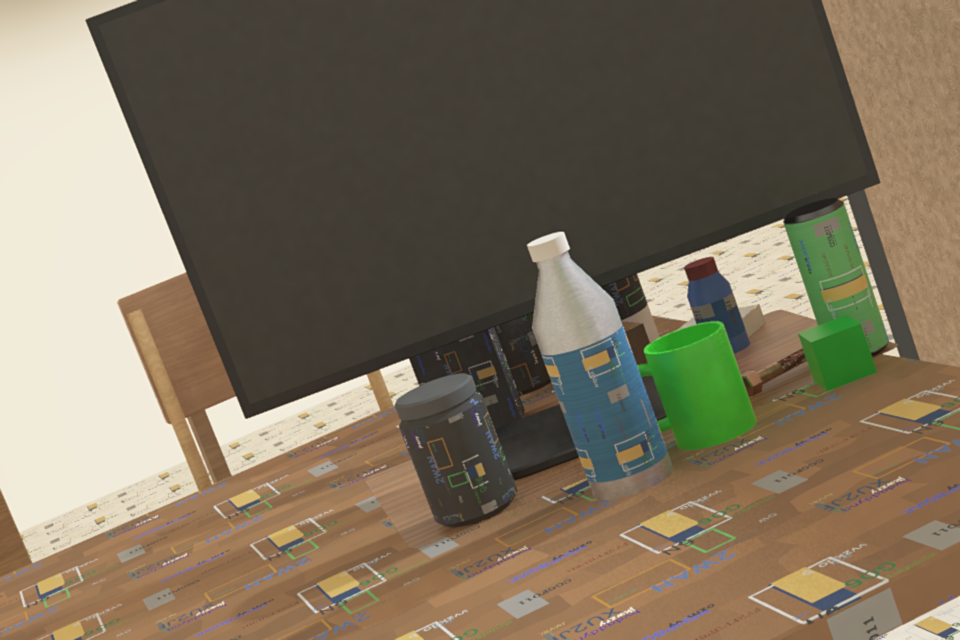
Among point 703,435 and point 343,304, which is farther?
point 343,304

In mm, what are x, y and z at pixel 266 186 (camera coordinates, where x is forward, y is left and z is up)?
(1553, 186, 116)

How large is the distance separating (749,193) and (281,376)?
0.446 meters

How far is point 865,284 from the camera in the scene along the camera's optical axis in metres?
1.498

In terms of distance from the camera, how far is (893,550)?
1.088 metres

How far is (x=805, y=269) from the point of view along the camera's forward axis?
1.500m

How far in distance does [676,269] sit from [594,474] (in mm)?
4851

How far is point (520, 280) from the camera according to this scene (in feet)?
5.187

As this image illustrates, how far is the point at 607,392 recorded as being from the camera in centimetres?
136.3

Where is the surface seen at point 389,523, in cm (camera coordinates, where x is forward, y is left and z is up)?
(154.5, 7.8, -17.6)

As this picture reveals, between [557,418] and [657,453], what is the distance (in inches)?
10.53

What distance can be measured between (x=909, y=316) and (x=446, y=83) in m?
0.877

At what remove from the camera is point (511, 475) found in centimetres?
147.5

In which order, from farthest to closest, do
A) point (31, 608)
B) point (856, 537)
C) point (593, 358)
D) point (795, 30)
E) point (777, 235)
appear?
1. point (777, 235)
2. point (31, 608)
3. point (795, 30)
4. point (593, 358)
5. point (856, 537)

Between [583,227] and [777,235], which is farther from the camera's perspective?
[777,235]

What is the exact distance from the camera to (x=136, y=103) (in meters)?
1.534

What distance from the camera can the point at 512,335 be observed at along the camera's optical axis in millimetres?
1807
